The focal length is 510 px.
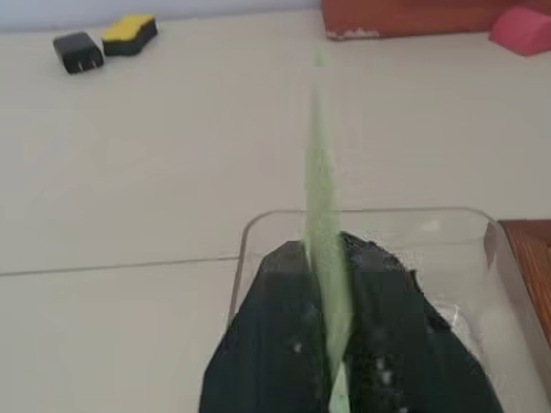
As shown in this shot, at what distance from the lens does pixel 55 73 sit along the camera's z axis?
21.99 inches

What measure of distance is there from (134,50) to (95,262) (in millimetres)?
339

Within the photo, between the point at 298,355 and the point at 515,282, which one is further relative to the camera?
the point at 515,282

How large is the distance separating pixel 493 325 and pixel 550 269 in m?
0.045

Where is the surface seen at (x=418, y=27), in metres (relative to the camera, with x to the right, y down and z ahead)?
(0.153, -0.192, 0.541)

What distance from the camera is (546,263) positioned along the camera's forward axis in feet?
0.854

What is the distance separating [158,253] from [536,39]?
1.377 feet

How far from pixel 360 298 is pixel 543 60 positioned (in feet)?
1.665

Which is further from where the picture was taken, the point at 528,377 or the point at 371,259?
the point at 528,377

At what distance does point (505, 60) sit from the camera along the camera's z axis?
1.608ft

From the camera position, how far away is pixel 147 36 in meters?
0.597

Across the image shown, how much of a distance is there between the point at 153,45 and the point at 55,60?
11.3 cm

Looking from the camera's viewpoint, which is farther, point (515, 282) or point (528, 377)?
point (515, 282)

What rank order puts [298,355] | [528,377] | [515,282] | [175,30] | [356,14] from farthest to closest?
[175,30] > [356,14] > [515,282] > [528,377] > [298,355]

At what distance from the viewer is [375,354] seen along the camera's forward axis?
0.208 ft

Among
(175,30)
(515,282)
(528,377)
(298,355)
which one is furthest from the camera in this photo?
(175,30)

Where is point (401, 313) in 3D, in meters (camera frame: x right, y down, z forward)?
(0.017, 0.015, 0.070)

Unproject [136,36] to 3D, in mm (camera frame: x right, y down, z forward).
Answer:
(-156, -192, 573)

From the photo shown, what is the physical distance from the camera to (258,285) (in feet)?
0.252

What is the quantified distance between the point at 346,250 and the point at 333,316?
1.3cm

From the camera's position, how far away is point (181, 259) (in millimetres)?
305

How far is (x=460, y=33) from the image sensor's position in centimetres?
55.1

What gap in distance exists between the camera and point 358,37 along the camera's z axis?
1.818 feet
